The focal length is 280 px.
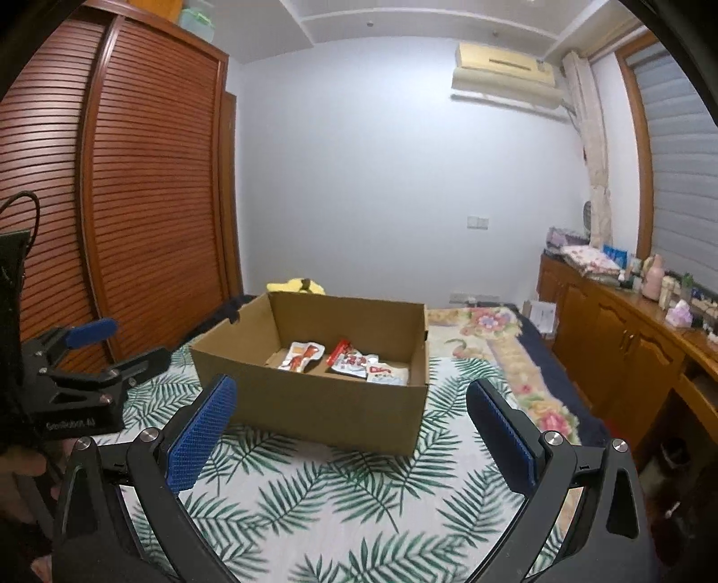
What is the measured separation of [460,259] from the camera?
2036 millimetres

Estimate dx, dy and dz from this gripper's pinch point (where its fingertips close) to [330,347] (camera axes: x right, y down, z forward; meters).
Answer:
(-0.042, 0.062, 0.415)

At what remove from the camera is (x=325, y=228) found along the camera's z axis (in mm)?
2144

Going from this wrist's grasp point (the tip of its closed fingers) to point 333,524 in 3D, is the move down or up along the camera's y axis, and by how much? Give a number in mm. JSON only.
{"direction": "down", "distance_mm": 203}

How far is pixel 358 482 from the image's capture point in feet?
0.906

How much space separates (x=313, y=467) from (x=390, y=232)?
193.9cm

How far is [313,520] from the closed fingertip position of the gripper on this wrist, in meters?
0.227

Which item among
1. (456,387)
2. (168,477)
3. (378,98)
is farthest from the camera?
(378,98)

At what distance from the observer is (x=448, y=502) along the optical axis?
236 mm

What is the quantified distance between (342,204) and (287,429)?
1943 mm

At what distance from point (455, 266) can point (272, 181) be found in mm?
1638

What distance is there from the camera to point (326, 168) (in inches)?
77.95

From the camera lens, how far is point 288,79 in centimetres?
175.1

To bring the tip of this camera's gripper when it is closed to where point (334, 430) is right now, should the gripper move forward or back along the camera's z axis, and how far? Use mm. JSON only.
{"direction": "forward", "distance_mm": 184}

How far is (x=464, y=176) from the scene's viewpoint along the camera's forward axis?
5.941 ft

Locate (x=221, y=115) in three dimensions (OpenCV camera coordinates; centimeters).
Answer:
(-64.5, -90.7, 104.5)

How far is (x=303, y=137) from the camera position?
1920 millimetres

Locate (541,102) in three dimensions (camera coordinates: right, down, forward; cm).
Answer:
(149.0, -153.2, 136.4)

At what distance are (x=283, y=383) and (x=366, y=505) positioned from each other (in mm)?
173

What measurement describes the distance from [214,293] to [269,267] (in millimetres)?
1144

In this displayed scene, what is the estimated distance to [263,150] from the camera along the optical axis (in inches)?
79.03

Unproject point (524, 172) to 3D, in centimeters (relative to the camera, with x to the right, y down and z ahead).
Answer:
(134.9, -97.8, 168.9)

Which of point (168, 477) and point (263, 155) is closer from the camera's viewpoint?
point (168, 477)

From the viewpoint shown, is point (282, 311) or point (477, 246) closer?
point (282, 311)

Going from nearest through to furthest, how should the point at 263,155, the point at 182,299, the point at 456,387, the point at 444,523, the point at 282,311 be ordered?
the point at 444,523
the point at 456,387
the point at 282,311
the point at 182,299
the point at 263,155

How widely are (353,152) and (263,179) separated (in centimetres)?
78.6

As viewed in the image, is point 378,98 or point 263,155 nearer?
point 378,98
